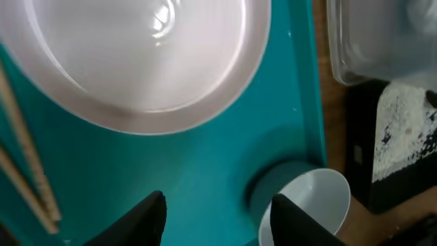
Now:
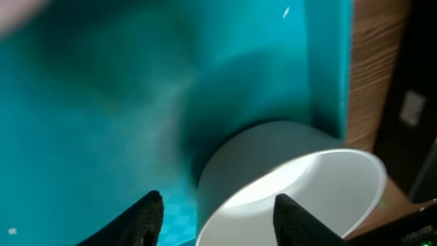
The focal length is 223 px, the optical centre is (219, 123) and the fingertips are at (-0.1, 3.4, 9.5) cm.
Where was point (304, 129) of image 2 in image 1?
[305, 163]
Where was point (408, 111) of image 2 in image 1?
[357, 156]
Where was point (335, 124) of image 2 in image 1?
[321, 161]
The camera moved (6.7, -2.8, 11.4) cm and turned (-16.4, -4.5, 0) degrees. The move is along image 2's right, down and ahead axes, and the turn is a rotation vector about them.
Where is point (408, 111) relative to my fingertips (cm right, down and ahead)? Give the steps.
Same point in image 1: (357, 156)
Lens distortion: small
Without the rotation = (357, 156) rotated by (16.4, 4.5, 0) degrees = (382, 92)
Shift in x = 382 - 408 = -26 px
Pixels from centre = 382 - 219 = 163 px
Depth = (focal length · move right - pixels from centre · move ahead) / shift = (223 · 6.7 - 163 · 11.4) / (-26) = (1494.1 - 1858.2) / (-26) = -364.1 / (-26) = 14.0 cm
Right of the camera ≈ 12.1 cm
Down from the camera ≈ -0.8 cm
From the fingertips = (right, down, depth) - fingertips = (12.1, -0.8, 14.0) - (-0.1, 3.4, 9.5) = (12.2, -4.2, 4.5) cm
Would closing now pinch that exact spot? no
